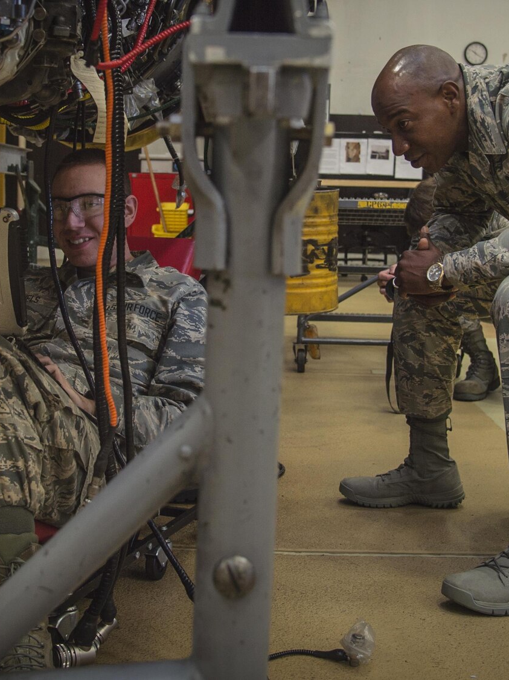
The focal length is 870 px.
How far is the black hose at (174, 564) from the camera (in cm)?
152.7
